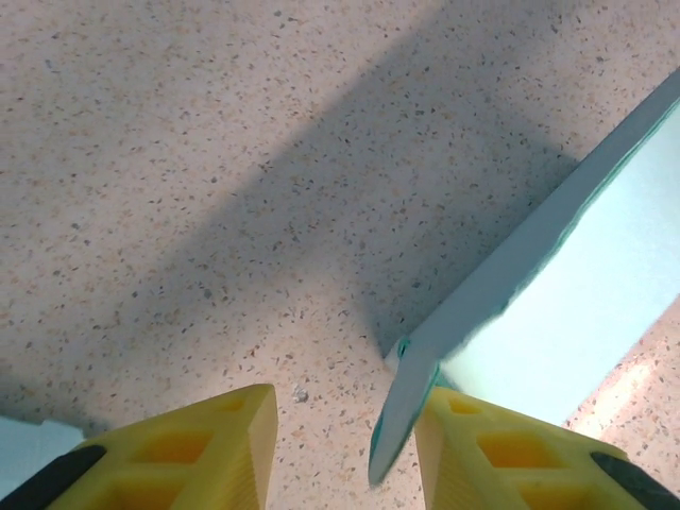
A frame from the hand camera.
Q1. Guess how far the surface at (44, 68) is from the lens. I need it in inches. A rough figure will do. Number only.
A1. 10

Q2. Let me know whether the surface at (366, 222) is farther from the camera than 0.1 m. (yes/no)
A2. yes

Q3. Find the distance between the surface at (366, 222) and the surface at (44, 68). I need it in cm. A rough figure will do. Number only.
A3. 21

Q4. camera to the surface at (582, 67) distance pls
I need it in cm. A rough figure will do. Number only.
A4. 24

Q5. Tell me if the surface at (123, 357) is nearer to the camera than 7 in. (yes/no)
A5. no

